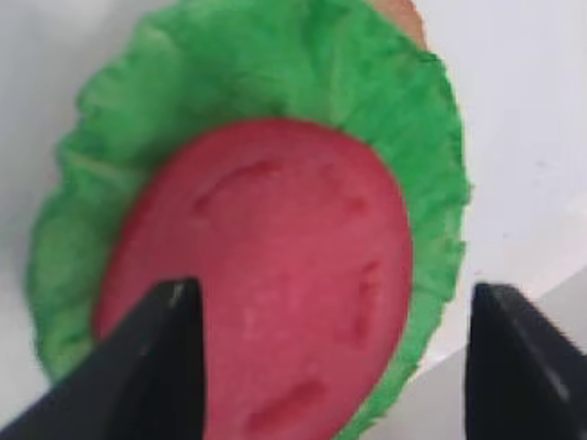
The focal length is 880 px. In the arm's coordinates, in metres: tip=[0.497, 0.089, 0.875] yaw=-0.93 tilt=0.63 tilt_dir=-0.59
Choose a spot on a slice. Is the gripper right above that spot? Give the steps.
Slice: pixel (280, 212)
Spot straight below the gripper: (153, 212)
Offset right in the picture ≈ 0.023 m
Offset up in the picture ≈ -0.002 m
Picture right, in the arm's axes = (cos(yaw), sin(yaw)) = (cos(-0.93), sin(-0.93)) = (0.598, -0.802)
Picture up, in the arm's axes = (-sin(yaw), cos(yaw)) = (0.802, 0.598)
Move = offset right × picture right + offset up × picture up = 0.023 × (0.598, -0.802) + (-0.002) × (0.802, 0.598) = (0.012, -0.020) m
Goal = tip + move = (0.497, 0.089) + (0.012, -0.020) = (0.509, 0.069) m
Length of the move = √(0.012² + (-0.020)²) = 0.023 m
Lined up (within 0.02 m)? 0.023 ≥ 0.02, so no
